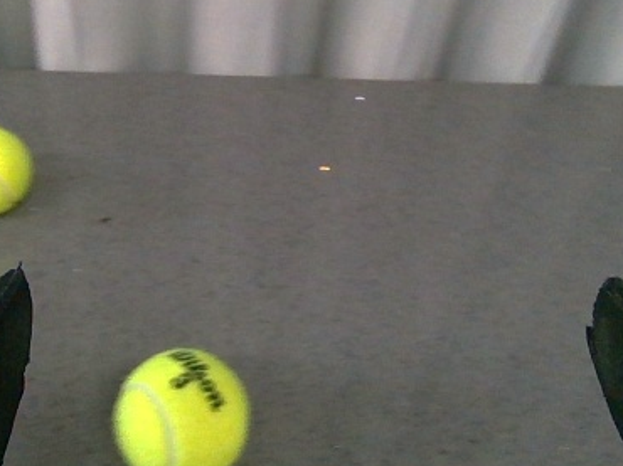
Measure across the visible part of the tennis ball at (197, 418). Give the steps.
Physical size ~ 6.8 cm
Endpoints: (113, 418), (248, 418)
Apparent size = 248 - 113 = 135 px
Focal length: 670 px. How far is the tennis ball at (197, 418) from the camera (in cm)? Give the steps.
Distance from the camera = focal length * physical size / apparent size = 670 * 6.8 / 135 = 33.7 cm
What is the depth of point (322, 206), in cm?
54.9
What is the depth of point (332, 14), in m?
0.71
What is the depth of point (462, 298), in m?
0.48
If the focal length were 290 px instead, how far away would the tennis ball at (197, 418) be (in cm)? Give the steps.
Distance from the camera = focal length * physical size / apparent size = 290 * 6.8 / 135 = 14.6 cm
